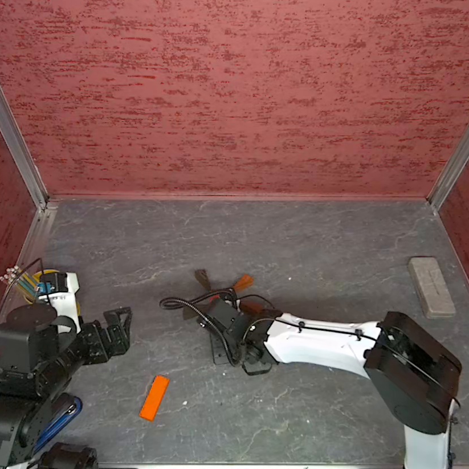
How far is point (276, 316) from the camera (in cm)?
66.1
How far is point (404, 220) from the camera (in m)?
1.194
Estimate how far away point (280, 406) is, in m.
0.858
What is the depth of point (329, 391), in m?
0.878
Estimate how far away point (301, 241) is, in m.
1.139
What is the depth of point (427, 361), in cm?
52.1
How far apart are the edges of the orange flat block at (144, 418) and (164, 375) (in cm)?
9.4
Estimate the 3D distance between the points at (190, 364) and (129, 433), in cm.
18.3
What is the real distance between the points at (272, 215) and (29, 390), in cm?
84.3
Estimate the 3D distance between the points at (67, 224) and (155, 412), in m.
0.602
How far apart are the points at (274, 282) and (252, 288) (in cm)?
6.0
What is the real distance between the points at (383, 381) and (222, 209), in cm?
79.1
